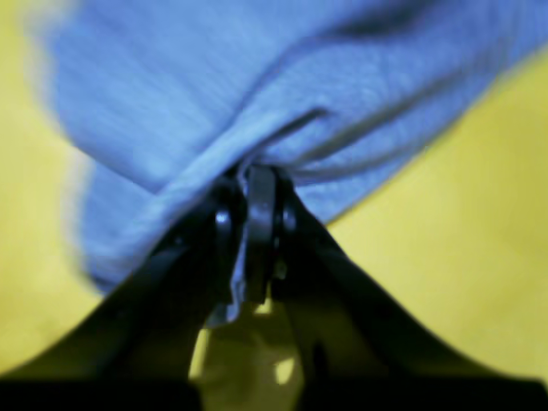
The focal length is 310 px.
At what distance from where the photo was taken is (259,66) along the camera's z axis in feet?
0.552

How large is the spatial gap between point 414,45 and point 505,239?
0.335 ft

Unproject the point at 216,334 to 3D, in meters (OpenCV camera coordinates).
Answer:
(-0.028, 0.062, 0.148)

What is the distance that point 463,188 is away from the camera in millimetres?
153

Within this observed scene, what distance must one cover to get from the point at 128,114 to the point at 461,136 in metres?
0.173

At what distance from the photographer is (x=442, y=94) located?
0.527 ft

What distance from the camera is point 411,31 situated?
164mm

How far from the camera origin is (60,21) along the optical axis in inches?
6.81

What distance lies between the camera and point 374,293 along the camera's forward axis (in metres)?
0.067

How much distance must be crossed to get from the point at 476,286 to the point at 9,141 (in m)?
0.251

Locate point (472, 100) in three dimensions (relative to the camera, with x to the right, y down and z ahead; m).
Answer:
(0.099, -0.052, 0.163)

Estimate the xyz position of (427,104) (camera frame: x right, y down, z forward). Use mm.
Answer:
(75, -50, 159)

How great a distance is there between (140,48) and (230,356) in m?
0.171

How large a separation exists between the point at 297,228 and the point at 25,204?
0.517 feet

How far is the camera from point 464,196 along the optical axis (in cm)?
15.3

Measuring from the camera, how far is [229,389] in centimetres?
14.4

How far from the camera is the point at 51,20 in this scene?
174mm

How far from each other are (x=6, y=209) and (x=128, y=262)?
0.079m
